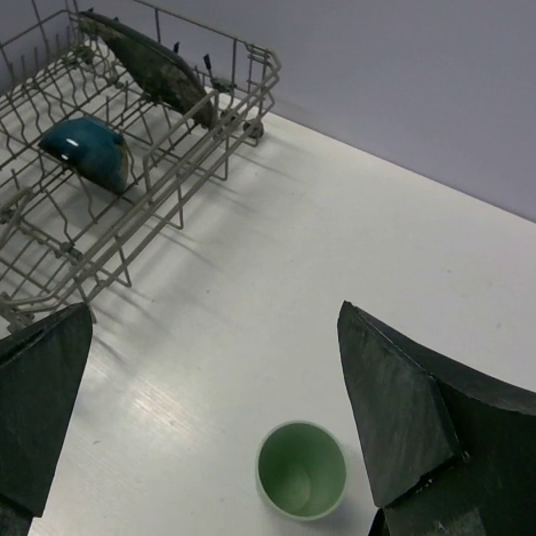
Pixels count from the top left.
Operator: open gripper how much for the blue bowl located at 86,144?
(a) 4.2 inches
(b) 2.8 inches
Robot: b
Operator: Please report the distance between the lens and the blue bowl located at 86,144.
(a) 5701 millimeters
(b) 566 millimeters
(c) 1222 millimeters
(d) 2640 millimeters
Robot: b
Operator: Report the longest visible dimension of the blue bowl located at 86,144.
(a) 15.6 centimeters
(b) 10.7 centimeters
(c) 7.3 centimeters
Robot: b
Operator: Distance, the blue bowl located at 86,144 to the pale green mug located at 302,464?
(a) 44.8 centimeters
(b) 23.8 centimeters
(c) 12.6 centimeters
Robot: a
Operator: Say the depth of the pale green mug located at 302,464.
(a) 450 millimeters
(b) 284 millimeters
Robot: a
